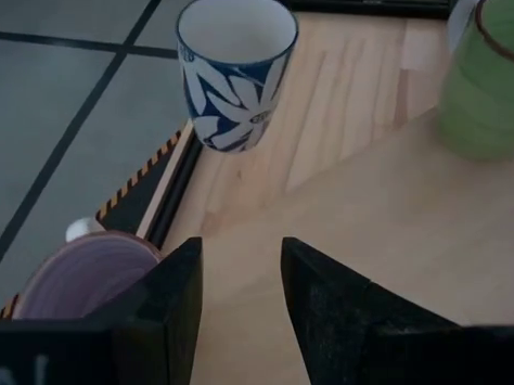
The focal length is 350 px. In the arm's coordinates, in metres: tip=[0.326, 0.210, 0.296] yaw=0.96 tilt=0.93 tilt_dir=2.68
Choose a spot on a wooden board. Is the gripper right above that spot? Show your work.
Wooden board: at (438, 222)
Spot straight below the gripper: (278, 344)
Gap right in the picture ≈ 0.127 m
Gap up in the picture ≈ 0.079 m
Picture right, in the arm's axes = (cos(yaw), sin(yaw)) = (cos(0.96), sin(0.96)) = (0.574, 0.819)
Picture up, in the arm's axes = (-sin(yaw), cos(yaw)) = (-0.819, 0.574)
Move = gap right × picture right + gap up × picture up = 0.127 × (0.574, 0.819) + 0.079 × (-0.819, 0.574) = (0.008, 0.149) m
New position = tip + move = (0.326, 0.210) + (0.008, 0.149) = (0.334, 0.359) m
Distance to move = √(0.008² + 0.149²) = 0.149 m
Lined up (within 0.02 m)? 0.149 ≥ 0.02, so no
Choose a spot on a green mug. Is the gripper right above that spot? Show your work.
Green mug: at (501, 87)
Spot straight below the gripper: (278, 344)
Gap right in the picture ≈ 0.153 m
Gap up in the picture ≈ 0.125 m
Picture right, in the arm's axes = (cos(yaw), sin(yaw)) = (cos(0.96), sin(0.96)) = (0.574, 0.819)
Picture up, in the arm's axes = (-sin(yaw), cos(yaw)) = (-0.819, 0.574)
Move = gap right × picture right + gap up × picture up = 0.153 × (0.574, 0.819) + 0.125 × (-0.819, 0.574) = (-0.015, 0.197) m
New position = tip + move = (0.326, 0.210) + (-0.015, 0.197) = (0.311, 0.407) m
Distance to move = √((-0.015)² + 0.197²) = 0.198 m
Lined up (within 0.02 m)? 0.198 ≥ 0.02, so no
